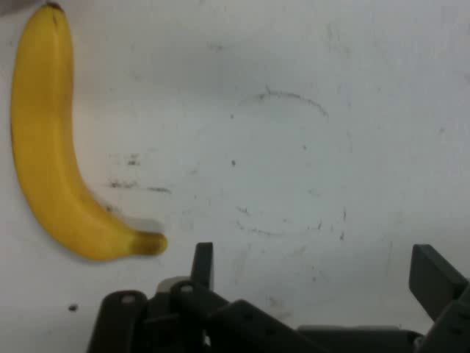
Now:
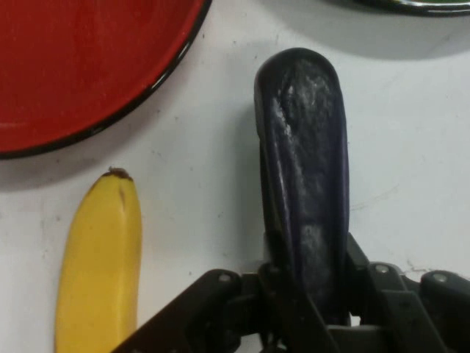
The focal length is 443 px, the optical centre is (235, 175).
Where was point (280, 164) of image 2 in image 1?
out of view
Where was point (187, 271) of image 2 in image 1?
[101, 83]
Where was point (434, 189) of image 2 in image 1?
[280, 30]
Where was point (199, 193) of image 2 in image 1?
[109, 24]
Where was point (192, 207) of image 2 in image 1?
[104, 35]
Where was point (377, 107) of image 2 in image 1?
out of view
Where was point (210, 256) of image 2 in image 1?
[117, 73]
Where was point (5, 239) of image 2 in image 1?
out of view
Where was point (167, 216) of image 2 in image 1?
[85, 41]
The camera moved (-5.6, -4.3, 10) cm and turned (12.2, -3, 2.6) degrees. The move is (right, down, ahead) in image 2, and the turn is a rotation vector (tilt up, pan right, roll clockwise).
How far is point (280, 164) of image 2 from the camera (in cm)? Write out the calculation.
Match in image 1: out of view, so can't triangulate
Depth by eye ≈ 15.8 cm
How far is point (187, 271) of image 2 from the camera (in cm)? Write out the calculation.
Match in image 1: (101, 83)
Lens distortion: small
Without the rotation = (101, 83) rotated by (-12.2, 3, -2.6) degrees = (127, 185)
Parallax in y = 185 - 271 = -86 px
Pixels from centre = 185 - 175 = 10 px
Depth = (focal length · move down - pixels from centre · move ahead) / parallax = (443 · (-4.3) - 10 · 10) / (-86) = (-1904.9 - 100) / (-86) = -2004.9 / (-86) = 23.3 cm
